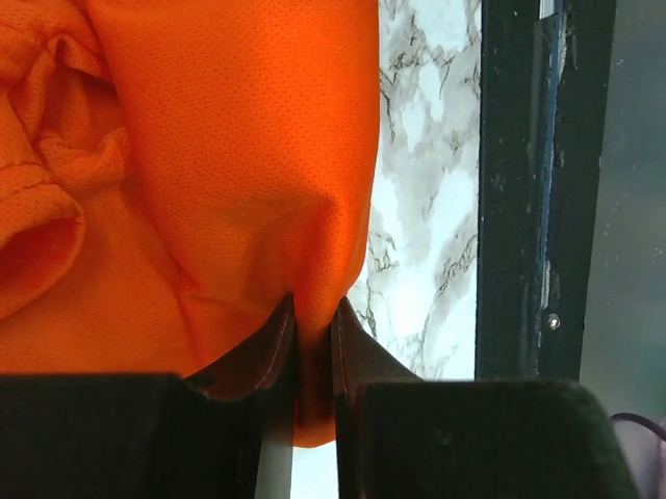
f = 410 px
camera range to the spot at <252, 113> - 3.9 in
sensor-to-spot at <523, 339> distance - 11.2 in
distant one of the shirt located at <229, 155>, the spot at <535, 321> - the spot at <535, 321>
